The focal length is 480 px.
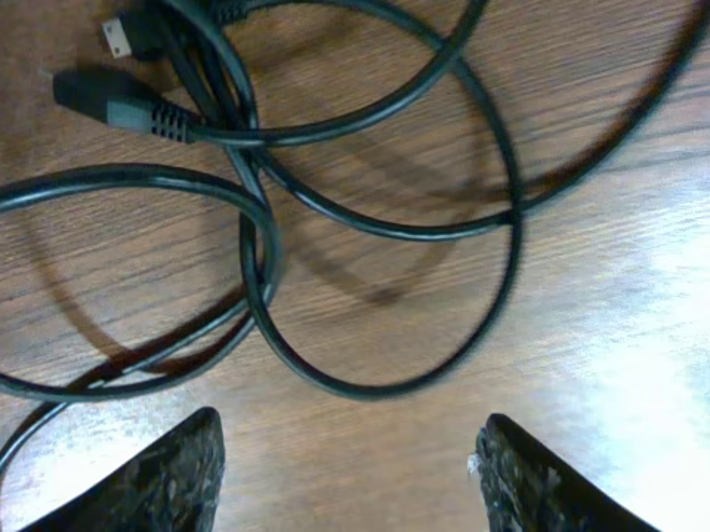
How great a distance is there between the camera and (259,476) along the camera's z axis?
0.215 metres

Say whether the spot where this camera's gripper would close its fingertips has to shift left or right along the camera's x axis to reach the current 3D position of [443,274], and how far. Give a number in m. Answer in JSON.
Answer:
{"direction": "right", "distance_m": 0.034}

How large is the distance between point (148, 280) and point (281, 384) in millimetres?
68

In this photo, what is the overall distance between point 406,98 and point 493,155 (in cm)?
4.7

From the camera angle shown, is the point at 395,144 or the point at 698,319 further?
the point at 698,319

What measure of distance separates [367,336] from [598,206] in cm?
10.4

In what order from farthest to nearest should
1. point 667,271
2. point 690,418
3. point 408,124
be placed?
point 690,418, point 667,271, point 408,124

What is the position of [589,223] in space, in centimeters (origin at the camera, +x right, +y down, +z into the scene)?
(9.2, -1.7, 18.6)

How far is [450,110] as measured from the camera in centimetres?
17.0

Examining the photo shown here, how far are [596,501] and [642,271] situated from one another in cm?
15.9

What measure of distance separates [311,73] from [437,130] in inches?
1.90

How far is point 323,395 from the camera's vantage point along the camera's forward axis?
20.4 centimetres

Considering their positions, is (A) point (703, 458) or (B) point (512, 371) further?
(A) point (703, 458)

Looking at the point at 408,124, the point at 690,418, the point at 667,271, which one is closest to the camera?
the point at 408,124

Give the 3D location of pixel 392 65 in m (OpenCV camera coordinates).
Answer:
(0.013, -0.069, 0.165)

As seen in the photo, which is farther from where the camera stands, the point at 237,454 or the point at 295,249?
the point at 237,454

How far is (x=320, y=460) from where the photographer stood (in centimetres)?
21.4

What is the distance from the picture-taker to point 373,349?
198 millimetres

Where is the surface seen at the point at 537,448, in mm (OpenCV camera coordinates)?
(29, 29, 76)

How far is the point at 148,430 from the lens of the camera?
205mm

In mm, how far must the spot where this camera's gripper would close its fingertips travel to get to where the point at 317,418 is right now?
118

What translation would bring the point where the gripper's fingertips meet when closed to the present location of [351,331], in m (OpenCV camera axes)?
(-0.002, -0.007, 0.100)

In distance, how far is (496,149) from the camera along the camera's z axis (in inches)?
6.89

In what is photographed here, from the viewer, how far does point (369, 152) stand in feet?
0.569

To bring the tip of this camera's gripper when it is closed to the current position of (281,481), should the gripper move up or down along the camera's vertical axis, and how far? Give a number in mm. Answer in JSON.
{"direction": "down", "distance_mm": 63}

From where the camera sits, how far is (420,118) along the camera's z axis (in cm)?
17.1

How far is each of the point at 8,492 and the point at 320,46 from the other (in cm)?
22.9
